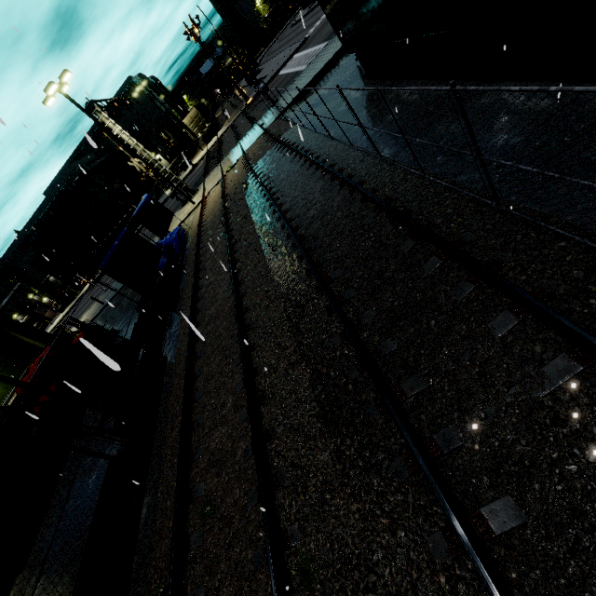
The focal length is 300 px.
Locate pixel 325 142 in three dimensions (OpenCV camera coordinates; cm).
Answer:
(106, -600, 1152)

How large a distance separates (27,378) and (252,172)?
487 inches

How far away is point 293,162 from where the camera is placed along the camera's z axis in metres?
12.6

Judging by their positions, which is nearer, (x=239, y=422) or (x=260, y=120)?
(x=239, y=422)

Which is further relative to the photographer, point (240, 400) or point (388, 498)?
point (240, 400)

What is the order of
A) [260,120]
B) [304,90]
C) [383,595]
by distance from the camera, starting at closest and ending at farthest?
1. [383,595]
2. [304,90]
3. [260,120]

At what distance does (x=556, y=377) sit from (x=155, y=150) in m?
63.4

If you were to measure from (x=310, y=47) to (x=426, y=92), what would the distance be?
2756cm

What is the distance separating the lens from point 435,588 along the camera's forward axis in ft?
9.33

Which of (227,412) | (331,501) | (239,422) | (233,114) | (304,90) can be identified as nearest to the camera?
(331,501)

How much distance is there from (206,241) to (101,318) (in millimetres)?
14950

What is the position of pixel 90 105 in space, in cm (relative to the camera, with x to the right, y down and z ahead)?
(-1430, -1327, 2056)

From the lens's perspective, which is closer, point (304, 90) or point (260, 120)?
point (304, 90)

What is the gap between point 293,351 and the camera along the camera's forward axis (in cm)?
566

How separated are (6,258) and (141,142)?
36658 millimetres

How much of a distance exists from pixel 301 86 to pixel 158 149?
42661 mm

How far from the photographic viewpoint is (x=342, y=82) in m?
16.1

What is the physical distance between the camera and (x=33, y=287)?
47562mm

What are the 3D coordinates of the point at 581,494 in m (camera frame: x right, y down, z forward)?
(2.43, 1.68, 2.55)

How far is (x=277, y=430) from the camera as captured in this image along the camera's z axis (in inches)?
202

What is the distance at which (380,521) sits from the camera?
3.50 meters

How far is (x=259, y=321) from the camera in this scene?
7496mm

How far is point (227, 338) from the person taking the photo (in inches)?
319
